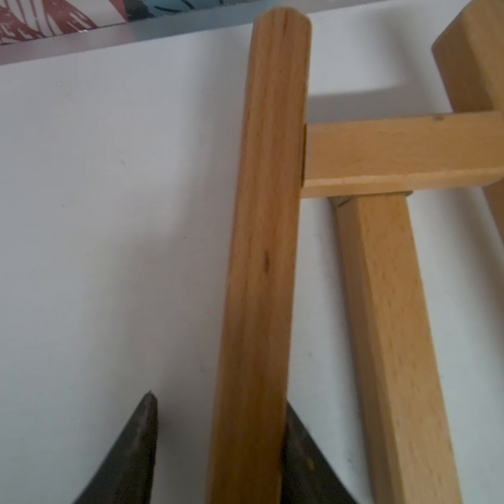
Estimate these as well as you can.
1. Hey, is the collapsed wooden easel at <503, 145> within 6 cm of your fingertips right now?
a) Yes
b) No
b
